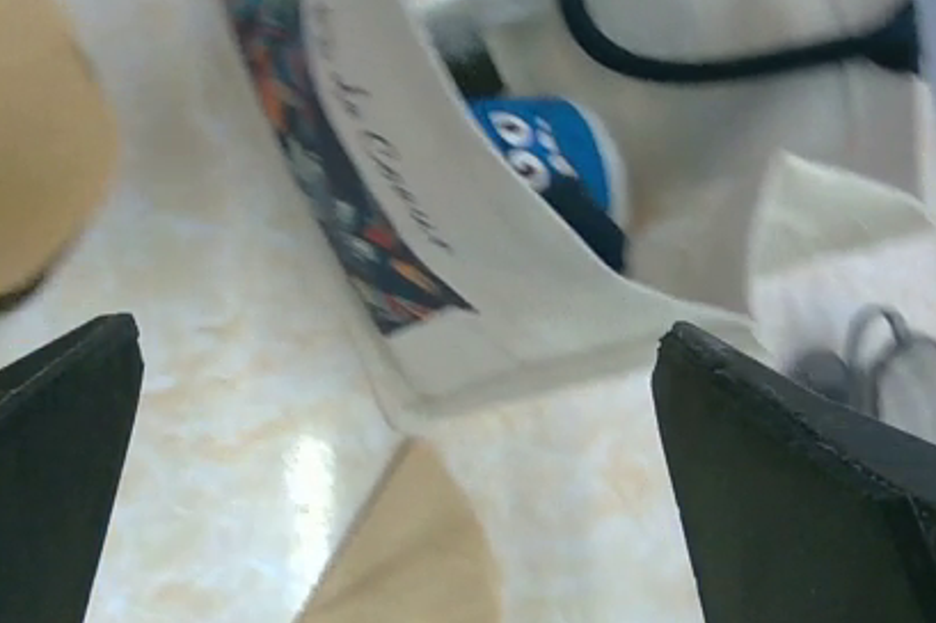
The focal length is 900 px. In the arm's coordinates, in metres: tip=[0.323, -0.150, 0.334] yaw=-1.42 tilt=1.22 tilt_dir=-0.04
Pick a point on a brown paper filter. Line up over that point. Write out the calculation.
Brown paper filter: pixel (401, 612)
Going straight down, the gripper lands at: (95, 449)
Offset right in the picture: about 0.162 m
Offset up in the picture: about -0.077 m
Picture right, in the arm's axes = (cos(yaw), sin(yaw)) = (cos(-1.42), sin(-1.42)) = (0.150, -0.989)
Picture up, in the arm's axes = (-sin(yaw), cos(yaw)) = (0.989, 0.150)
Move = offset right * picture right + offset up * picture up = 0.162 * (0.150, -0.989) + (-0.077) * (0.989, 0.150) = (-0.052, -0.172) m
New position = tip + move = (0.323, -0.150) + (-0.052, -0.172) = (0.271, -0.322) m
Length of the move = sqrt((-0.052)^2 + (-0.172)^2) = 0.180 m
Lined up before the move (within 0.02 m)? 0.180 >= 0.02, so no
